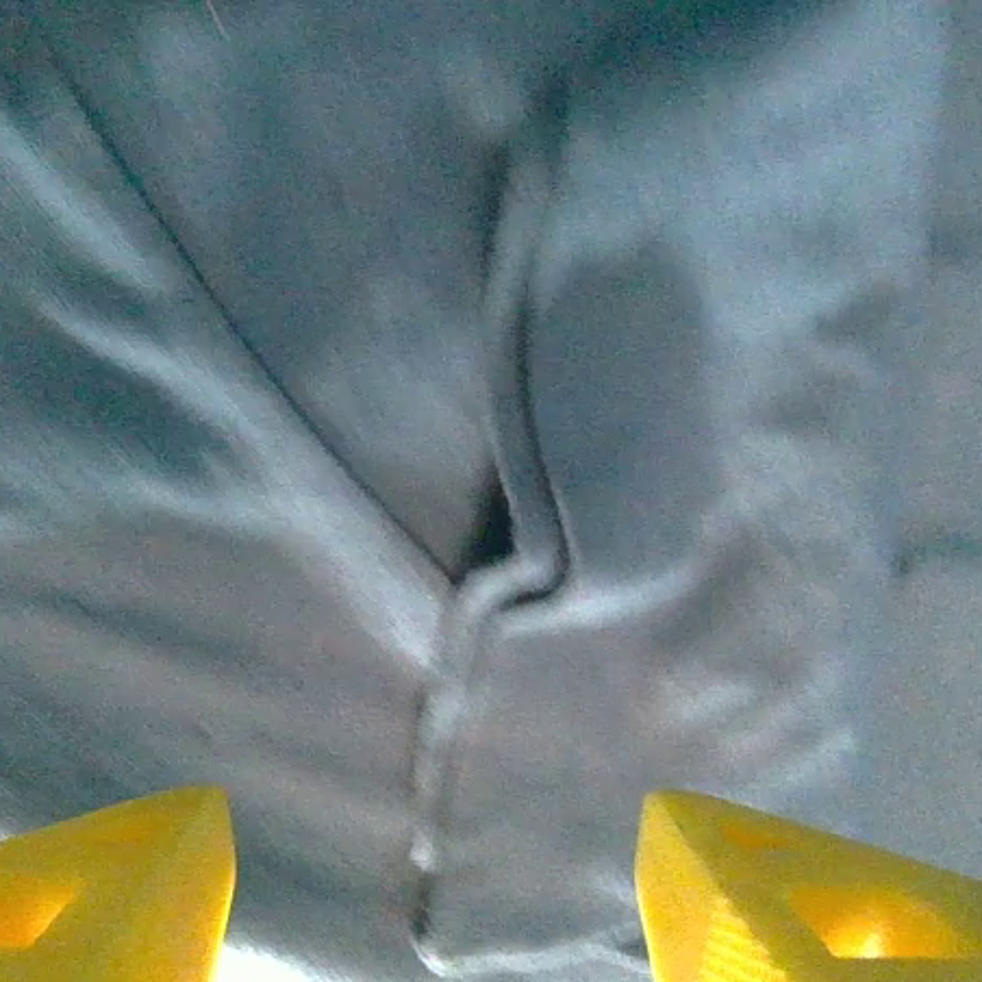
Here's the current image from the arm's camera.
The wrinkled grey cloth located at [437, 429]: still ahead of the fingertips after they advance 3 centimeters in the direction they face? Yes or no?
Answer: Yes.
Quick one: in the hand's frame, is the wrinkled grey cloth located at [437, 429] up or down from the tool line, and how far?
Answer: Up: 2.4 centimeters.
